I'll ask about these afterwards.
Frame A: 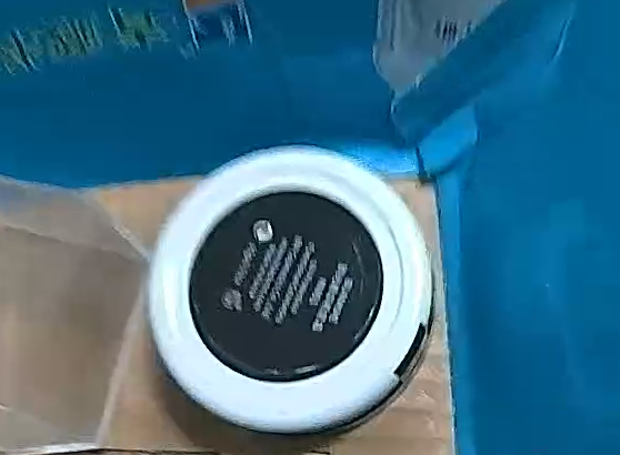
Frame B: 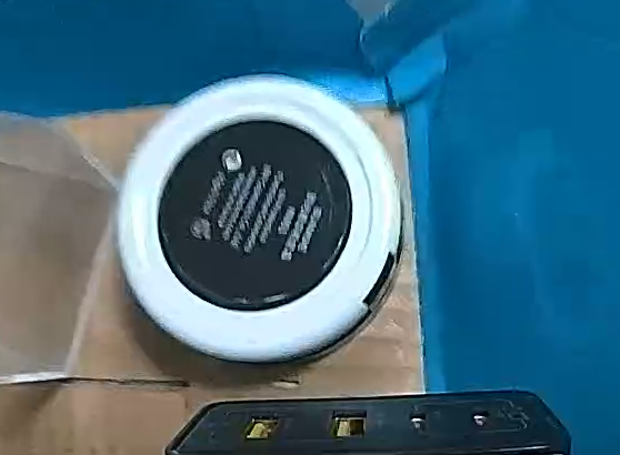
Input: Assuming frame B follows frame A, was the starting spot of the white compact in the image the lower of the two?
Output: yes
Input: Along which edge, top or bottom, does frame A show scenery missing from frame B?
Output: top
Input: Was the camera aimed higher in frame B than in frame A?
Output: no
